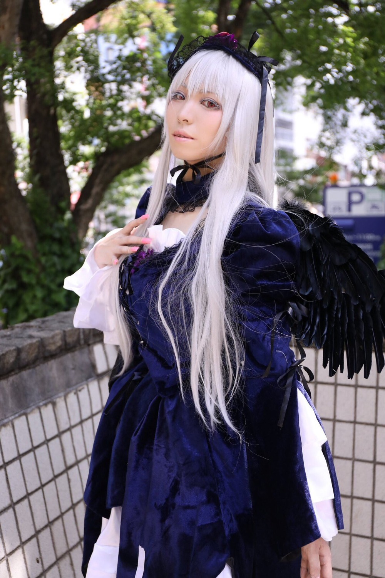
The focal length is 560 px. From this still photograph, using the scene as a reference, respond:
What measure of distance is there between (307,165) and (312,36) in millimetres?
8497

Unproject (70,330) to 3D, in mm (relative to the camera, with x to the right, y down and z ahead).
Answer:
(-457, 156, 2082)

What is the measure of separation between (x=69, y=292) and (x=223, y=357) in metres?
2.76

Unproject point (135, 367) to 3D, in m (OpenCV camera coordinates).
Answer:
(-0.16, 0.22, 1.60)

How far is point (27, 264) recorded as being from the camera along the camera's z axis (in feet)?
12.6

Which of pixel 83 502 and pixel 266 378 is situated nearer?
pixel 266 378

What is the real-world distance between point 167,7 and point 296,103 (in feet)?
6.56

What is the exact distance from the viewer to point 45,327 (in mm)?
2102

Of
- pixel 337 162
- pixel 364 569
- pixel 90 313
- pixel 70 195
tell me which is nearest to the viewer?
pixel 90 313

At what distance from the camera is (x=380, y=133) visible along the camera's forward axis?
19.3 feet

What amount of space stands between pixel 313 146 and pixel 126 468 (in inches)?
257

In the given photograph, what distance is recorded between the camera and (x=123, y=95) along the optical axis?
4324 millimetres

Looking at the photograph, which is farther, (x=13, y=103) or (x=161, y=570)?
(x=13, y=103)

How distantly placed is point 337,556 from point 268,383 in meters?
1.10

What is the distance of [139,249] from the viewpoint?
1.55 metres

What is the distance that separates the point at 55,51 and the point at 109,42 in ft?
2.63

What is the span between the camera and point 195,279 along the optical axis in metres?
1.37

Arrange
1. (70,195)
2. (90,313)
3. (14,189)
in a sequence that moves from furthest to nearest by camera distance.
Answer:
(70,195) > (14,189) > (90,313)

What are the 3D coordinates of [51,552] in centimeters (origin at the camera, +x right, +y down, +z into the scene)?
(-47, 88, 186)

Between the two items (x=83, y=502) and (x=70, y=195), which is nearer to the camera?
(x=83, y=502)

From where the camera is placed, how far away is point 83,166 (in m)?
4.72

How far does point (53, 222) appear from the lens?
404 centimetres

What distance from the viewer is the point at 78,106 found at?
4305 millimetres
